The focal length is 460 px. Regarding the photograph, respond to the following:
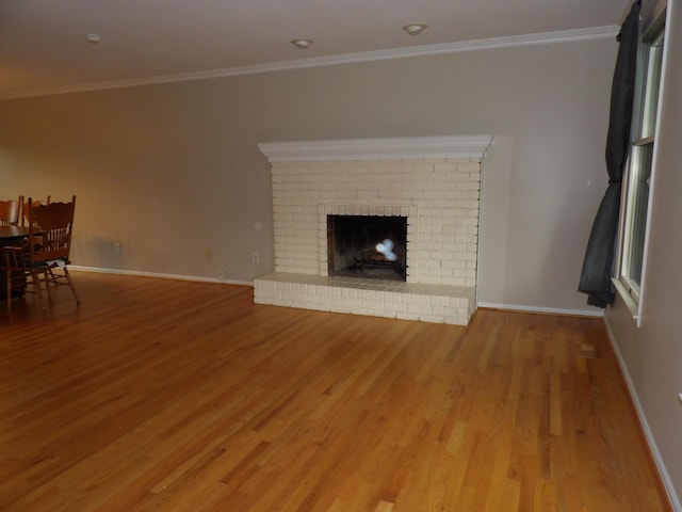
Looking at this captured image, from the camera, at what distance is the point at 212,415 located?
7.64 feet

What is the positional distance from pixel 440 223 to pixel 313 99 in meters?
1.74

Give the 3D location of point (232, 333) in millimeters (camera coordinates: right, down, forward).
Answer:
(-846, 604, 3596)

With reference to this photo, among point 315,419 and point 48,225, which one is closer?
point 315,419

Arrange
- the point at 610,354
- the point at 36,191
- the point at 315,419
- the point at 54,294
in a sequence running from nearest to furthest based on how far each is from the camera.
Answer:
the point at 315,419 → the point at 610,354 → the point at 54,294 → the point at 36,191

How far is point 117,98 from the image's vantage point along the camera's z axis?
211 inches

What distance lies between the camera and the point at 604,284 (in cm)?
319

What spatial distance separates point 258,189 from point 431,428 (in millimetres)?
3354

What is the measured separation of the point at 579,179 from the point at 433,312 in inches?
62.8

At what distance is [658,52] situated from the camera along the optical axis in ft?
8.79

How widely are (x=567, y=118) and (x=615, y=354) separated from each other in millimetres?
1872

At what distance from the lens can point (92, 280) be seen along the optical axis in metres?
5.55

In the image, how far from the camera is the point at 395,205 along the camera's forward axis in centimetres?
418

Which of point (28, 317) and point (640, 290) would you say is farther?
point (28, 317)

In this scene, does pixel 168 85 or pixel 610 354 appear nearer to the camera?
pixel 610 354

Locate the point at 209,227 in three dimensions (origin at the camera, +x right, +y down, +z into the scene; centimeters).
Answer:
(-149, -32, 522)

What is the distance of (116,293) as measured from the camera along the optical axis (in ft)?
15.9

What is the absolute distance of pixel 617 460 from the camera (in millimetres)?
1946

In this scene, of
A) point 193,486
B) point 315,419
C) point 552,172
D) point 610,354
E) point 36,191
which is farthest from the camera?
point 36,191

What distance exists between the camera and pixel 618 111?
2873 millimetres

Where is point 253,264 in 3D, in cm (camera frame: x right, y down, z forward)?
(-97, 9, 506)

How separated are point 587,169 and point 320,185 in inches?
90.9

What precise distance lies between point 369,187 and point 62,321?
2.89 meters
